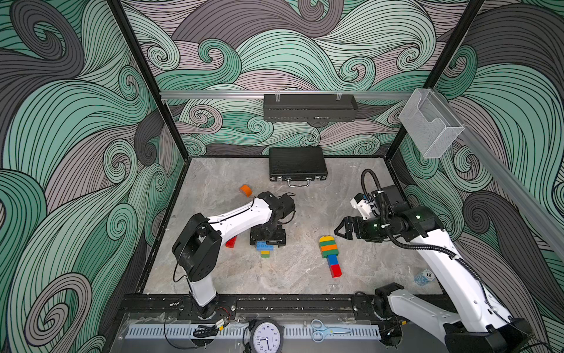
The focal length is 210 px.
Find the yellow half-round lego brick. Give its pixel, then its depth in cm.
(324, 238), 88.8 cm
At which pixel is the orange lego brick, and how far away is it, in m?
(324, 248), 0.873 m
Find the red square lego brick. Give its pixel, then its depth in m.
(336, 271), 0.813 m
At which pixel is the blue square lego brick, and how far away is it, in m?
(332, 260), 0.842 m
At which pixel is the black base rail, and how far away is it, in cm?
(334, 307), 76.4 cm
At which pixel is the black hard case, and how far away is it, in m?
(298, 165), 1.227 m
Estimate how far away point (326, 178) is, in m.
1.12
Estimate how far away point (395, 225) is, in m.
0.51
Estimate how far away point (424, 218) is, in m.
0.48
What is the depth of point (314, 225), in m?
0.96
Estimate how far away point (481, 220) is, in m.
0.72
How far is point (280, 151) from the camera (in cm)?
119.6
